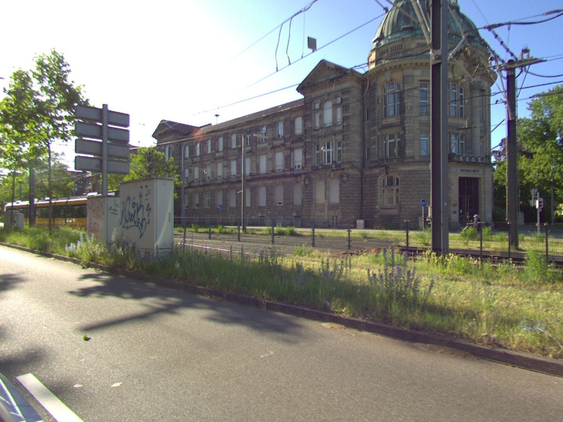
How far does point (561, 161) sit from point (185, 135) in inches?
2482

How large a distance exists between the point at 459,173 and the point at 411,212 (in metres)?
6.18

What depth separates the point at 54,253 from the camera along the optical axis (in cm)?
1280

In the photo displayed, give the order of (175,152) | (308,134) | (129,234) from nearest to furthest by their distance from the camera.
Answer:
(129,234) → (308,134) → (175,152)

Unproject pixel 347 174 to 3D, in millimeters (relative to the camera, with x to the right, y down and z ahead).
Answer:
(7474, -3926, 41452)

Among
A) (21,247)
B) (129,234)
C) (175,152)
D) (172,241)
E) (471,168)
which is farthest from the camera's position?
(175,152)

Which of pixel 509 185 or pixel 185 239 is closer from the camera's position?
pixel 185 239

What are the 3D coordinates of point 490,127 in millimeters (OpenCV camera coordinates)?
(23898, -9323, 41275)

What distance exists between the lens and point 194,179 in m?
67.2

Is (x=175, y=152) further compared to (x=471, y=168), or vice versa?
(x=175, y=152)

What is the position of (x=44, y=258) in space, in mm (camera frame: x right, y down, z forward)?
(-7703, 1492, 12616)

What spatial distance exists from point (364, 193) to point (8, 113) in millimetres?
33258

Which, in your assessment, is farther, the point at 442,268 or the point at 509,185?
the point at 509,185

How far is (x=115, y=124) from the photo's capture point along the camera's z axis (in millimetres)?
13934

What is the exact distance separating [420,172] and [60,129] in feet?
103

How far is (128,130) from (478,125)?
122ft

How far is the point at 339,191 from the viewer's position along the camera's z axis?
4300 cm

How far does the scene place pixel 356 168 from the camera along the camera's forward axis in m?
41.5

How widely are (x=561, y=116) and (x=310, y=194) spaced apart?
1592 inches

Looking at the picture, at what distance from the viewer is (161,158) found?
202 ft

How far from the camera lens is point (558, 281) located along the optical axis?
7006 mm

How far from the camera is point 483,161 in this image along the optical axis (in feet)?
125

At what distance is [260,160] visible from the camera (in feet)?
179
